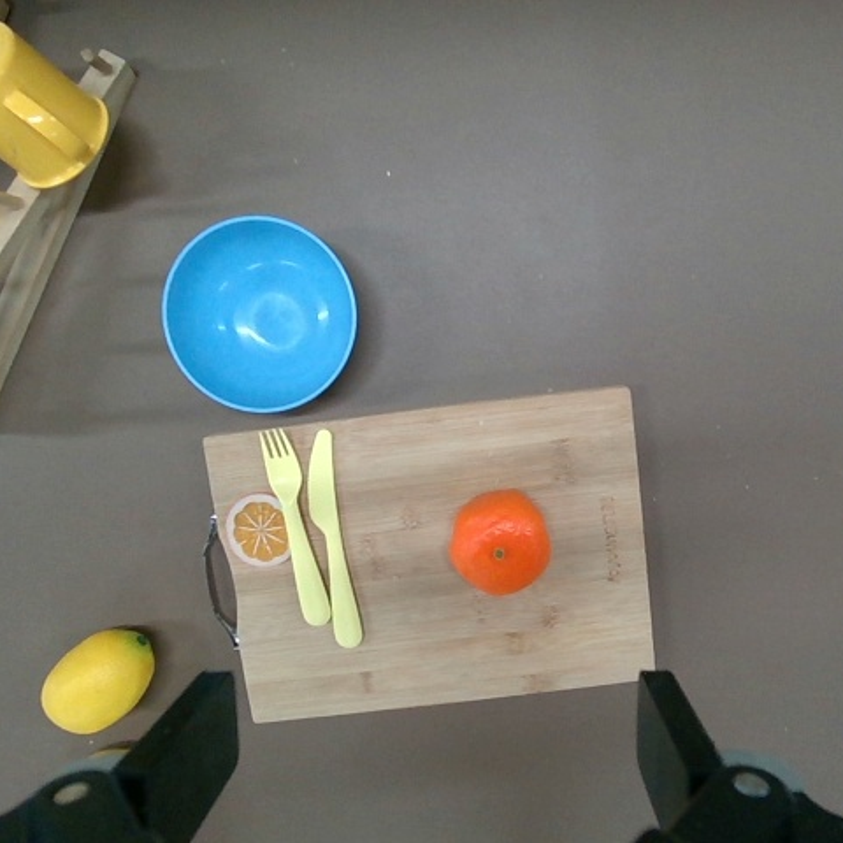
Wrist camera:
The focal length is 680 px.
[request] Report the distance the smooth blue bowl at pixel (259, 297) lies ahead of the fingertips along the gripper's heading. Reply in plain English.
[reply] The smooth blue bowl is 35.1 centimeters ahead.
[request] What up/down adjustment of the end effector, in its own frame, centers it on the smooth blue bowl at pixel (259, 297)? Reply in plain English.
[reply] The up/down offset of the smooth blue bowl at pixel (259, 297) from the tool axis, in the gripper's own frame, is 12.9 centimeters up.
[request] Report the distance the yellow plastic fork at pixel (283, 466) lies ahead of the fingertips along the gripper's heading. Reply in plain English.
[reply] The yellow plastic fork at pixel (283, 466) is 35.2 centimeters ahead.
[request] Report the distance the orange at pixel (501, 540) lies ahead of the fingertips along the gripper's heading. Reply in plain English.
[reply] The orange at pixel (501, 540) is 30.2 centimeters ahead.
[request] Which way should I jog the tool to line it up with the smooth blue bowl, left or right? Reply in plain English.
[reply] The answer is left.
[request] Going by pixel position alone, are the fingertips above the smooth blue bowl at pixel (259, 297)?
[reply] No.
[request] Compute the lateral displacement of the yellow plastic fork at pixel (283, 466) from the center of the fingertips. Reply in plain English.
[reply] Roughly 14.0 centimeters left.
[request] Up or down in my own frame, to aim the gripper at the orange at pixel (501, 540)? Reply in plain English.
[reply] In the gripper frame, pointing straight at the orange at pixel (501, 540) requires the gripper to move down.
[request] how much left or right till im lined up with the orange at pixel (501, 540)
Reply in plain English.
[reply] It comes to 2.3 centimeters right.
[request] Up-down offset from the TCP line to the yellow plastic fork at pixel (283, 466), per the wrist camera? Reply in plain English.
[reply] Approximately 0.3 centimeters up.
